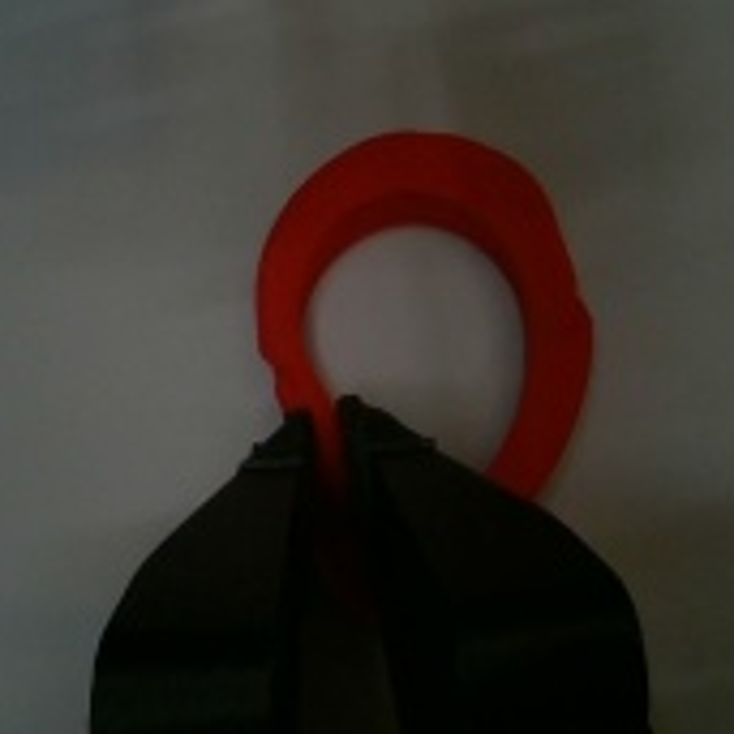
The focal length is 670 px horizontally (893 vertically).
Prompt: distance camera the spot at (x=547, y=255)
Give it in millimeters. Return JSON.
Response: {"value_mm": 144}

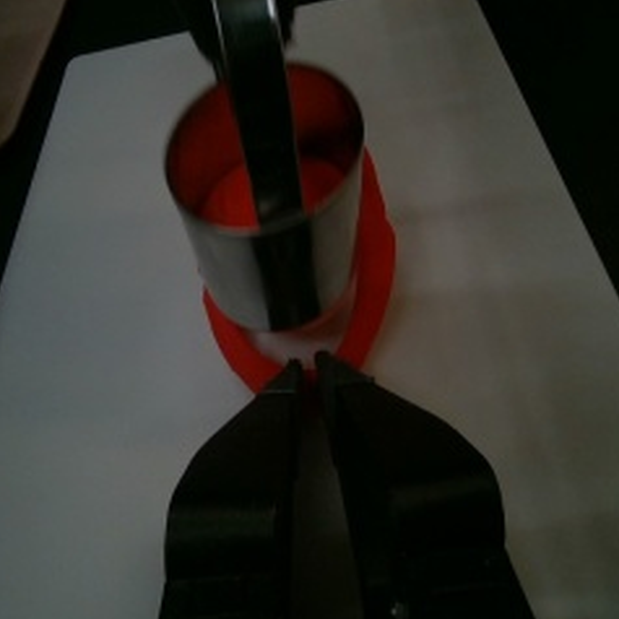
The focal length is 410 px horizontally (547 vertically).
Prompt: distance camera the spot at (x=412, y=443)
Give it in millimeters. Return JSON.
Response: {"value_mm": 84}

